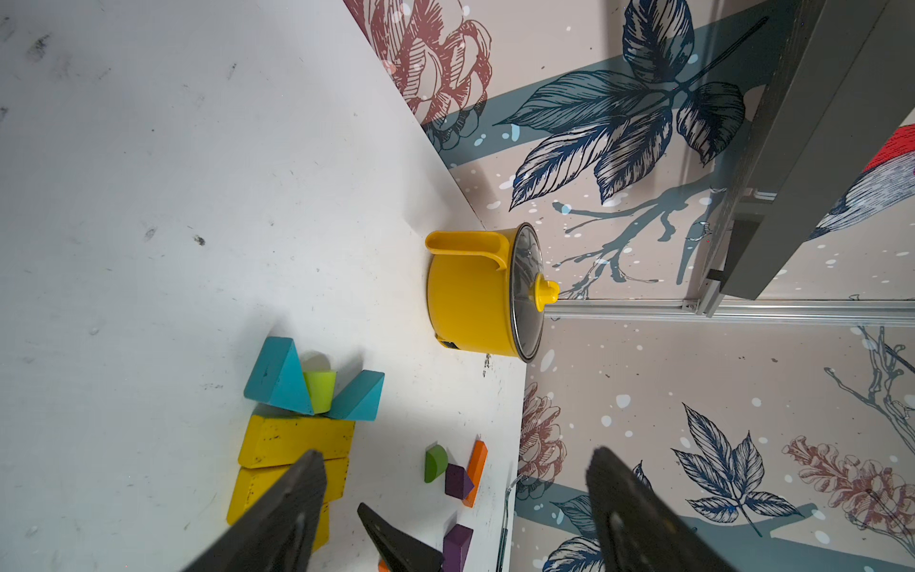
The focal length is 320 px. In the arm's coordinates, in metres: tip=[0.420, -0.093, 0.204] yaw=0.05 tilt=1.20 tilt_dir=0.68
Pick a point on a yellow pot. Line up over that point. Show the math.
Yellow pot: at (491, 291)
Going straight down, the gripper lands at: (145, 397)
Error right in the image ≈ 0.264 m
Error up in the image ≈ 0.070 m
Image right, in the arm's axes = (cos(yaw), sin(yaw)) = (cos(0.05), sin(0.05)) = (0.999, 0.050)
Image up, in the arm's axes = (-sin(yaw), cos(yaw)) = (-0.050, 0.999)
Move = error right · image right + error up · image up = 0.264 · (0.999, 0.050) + 0.070 · (-0.050, 0.999) = (0.260, 0.083) m
Target = tip + move = (0.420, -0.093) + (0.260, 0.083) = (0.680, -0.010) m
Length of the move = √(0.260² + 0.083²) = 0.273 m
Lined up to begin with (within 0.02 m)? 0.273 ≥ 0.02, so no
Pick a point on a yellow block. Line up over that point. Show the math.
Yellow block: at (278, 442)
Going straight down, the gripper lands at: (145, 397)
Error right in the image ≈ 0.070 m
Error up in the image ≈ -0.041 m
Image right, in the arm's axes = (cos(yaw), sin(yaw)) = (cos(0.05), sin(0.05)) = (0.999, 0.050)
Image up, in the arm's axes = (-sin(yaw), cos(yaw)) = (-0.050, 0.999)
Move = error right · image right + error up · image up = 0.070 · (0.999, 0.050) + (-0.041) · (-0.050, 0.999) = (0.072, -0.037) m
Target = tip + move = (0.420, -0.093) + (0.072, -0.037) = (0.492, -0.130) m
Length of the move = √(0.072² + (-0.037)²) = 0.081 m
Lined up to begin with (within 0.02 m)? 0.081 ≥ 0.02, so no
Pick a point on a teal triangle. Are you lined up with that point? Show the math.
Teal triangle: at (354, 406)
Going straight down, the gripper lands at: (145, 397)
Error right in the image ≈ 0.130 m
Error up in the image ≈ -0.030 m
Image right, in the arm's axes = (cos(yaw), sin(yaw)) = (cos(0.05), sin(0.05)) = (0.999, 0.050)
Image up, in the arm's axes = (-sin(yaw), cos(yaw)) = (-0.050, 0.999)
Move = error right · image right + error up · image up = 0.130 · (0.999, 0.050) + (-0.030) · (-0.050, 0.999) = (0.131, -0.023) m
Target = tip + move = (0.420, -0.093) + (0.131, -0.023) = (0.551, -0.116) m
Length of the move = √(0.131² + (-0.023)²) = 0.133 m
Lined up (within 0.02 m)? 0.133 ≥ 0.02, so no
